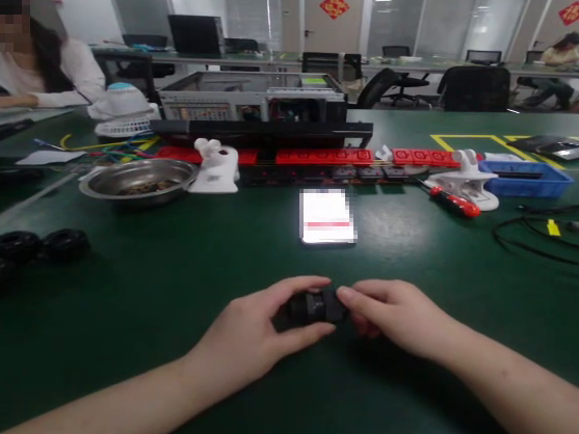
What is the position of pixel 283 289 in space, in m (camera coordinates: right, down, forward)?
(-0.001, 0.077, 0.298)

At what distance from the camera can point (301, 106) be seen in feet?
2.873

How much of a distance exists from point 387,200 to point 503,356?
1.200 feet

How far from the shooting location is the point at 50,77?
124.1 centimetres

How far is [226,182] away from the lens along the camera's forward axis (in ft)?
1.976

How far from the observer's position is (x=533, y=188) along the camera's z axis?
1.712 ft

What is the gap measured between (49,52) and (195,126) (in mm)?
956

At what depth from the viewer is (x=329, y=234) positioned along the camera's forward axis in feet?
1.579

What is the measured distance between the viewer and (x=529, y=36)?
14.472 ft

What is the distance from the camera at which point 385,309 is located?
0.912 ft

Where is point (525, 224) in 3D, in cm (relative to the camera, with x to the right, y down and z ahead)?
(37.4, 1.8, 47.5)

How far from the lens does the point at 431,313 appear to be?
0.272 m

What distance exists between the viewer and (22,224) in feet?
1.810

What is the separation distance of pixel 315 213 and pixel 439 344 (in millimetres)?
304

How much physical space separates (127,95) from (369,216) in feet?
2.440

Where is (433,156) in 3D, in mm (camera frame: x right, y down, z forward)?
(294, -159, 605)
